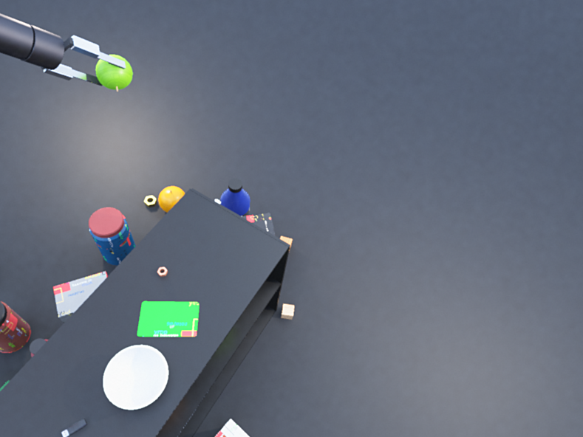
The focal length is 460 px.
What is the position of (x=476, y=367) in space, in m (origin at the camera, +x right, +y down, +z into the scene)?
(0.413, 0.335, 1.028)

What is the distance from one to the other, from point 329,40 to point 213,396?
1.21 meters

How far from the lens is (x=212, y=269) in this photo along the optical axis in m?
0.75

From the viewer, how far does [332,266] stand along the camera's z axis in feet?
3.69

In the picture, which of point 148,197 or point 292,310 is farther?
point 148,197

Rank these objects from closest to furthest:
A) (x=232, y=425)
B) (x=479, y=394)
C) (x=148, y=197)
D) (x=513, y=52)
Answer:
1. (x=232, y=425)
2. (x=479, y=394)
3. (x=148, y=197)
4. (x=513, y=52)

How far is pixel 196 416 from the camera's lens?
91.1 cm

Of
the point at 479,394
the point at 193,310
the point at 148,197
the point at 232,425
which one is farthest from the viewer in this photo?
the point at 148,197

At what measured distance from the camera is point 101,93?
135.1 cm

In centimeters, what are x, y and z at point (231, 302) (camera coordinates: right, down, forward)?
(-9.5, 13.2, 72.5)

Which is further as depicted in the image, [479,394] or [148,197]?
[148,197]

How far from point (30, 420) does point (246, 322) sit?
0.37 metres

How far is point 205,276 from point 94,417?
249 millimetres

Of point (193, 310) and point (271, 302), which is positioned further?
point (271, 302)

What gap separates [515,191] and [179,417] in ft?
3.52

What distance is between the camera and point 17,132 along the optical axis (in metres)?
1.24

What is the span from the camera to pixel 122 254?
3.383 ft

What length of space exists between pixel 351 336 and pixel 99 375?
56.4cm

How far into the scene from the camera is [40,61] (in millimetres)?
801

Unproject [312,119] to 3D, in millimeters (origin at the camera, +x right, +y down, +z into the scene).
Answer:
(64, -300, 1384)

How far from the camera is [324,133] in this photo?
1357 mm

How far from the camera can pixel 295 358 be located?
997mm

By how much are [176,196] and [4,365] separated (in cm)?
49.6
